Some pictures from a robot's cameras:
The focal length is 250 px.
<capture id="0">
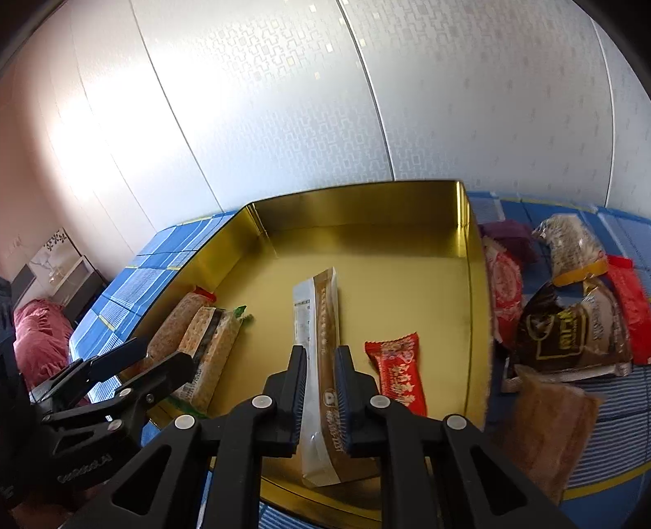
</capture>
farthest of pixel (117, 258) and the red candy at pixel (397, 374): pixel (117, 258)
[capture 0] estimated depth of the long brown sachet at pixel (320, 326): 17.8cm
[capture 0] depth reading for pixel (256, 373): 17.8cm
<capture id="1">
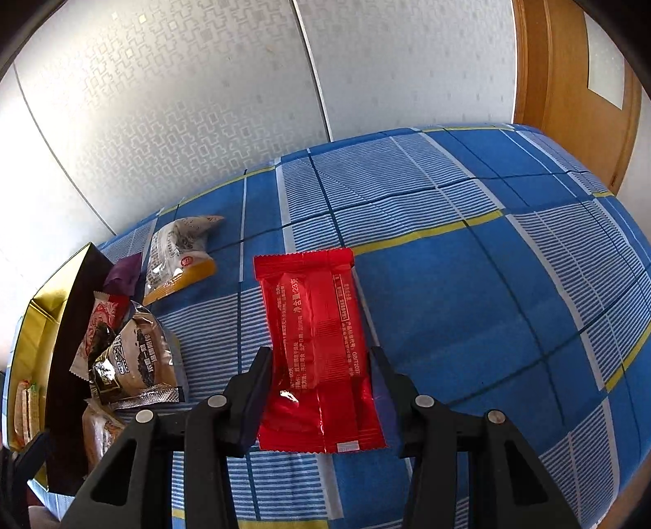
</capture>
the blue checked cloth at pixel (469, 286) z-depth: 13.6cm
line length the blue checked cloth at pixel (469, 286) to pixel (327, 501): 14.3cm
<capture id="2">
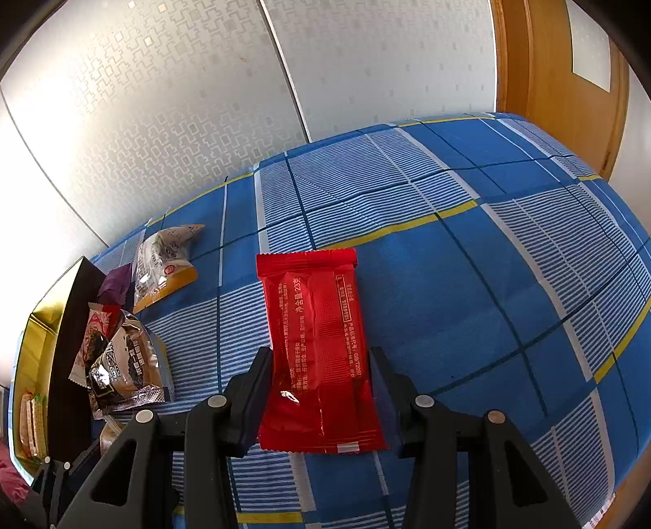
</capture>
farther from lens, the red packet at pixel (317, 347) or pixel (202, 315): pixel (202, 315)
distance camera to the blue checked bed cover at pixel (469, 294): 13.0cm
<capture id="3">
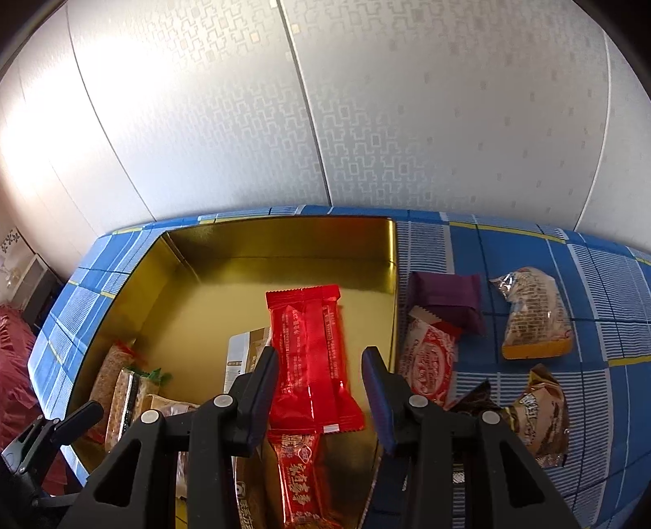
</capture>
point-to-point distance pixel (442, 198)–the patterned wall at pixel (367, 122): 13.6cm
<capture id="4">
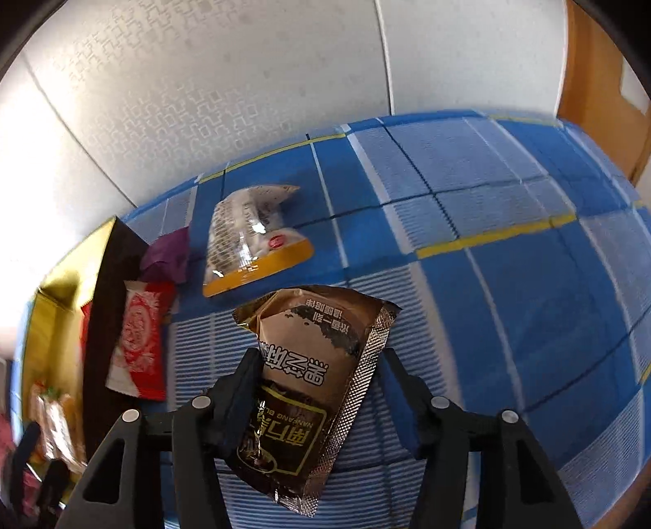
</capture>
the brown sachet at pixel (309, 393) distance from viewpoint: 9.8cm
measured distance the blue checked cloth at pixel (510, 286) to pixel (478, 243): 3.6cm
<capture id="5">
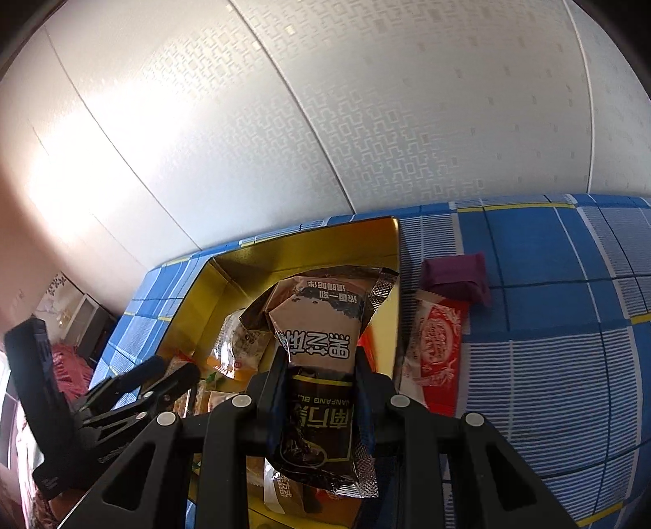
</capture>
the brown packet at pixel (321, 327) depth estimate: 10.3cm
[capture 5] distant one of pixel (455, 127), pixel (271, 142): pixel (271, 142)
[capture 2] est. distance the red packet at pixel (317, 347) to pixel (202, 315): 10.2cm
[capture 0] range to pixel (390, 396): 12.0cm
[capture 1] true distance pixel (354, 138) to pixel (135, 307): 28.5cm
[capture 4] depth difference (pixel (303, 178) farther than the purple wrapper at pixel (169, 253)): 4.5cm
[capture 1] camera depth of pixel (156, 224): 26.6cm
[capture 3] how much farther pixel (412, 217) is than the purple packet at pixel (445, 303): 10.5cm
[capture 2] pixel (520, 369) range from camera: 9.5cm
